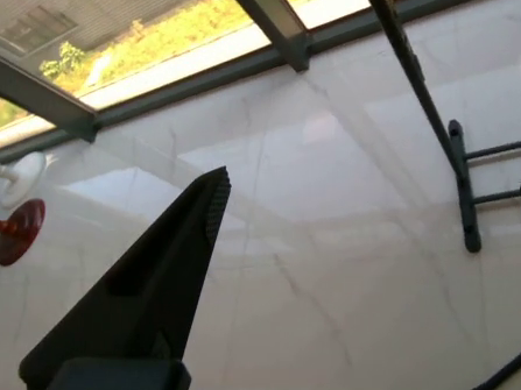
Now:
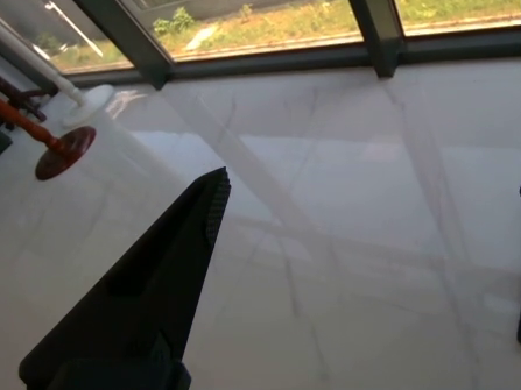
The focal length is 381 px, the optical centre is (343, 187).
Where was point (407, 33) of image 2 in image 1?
[308, 26]
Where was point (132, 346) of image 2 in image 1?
on the gripper
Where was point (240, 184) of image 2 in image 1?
hidden
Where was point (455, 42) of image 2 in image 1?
[351, 25]
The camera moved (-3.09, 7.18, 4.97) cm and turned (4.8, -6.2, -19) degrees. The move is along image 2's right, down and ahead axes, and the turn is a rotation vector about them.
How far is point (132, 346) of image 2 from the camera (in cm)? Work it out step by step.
Same point in image 1: it moves with the camera, so can't triangulate
Depth ≈ 13.1 cm
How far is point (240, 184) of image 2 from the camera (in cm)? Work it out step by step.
Same point in image 1: hidden, so can't triangulate
Depth ≈ 97.6 cm
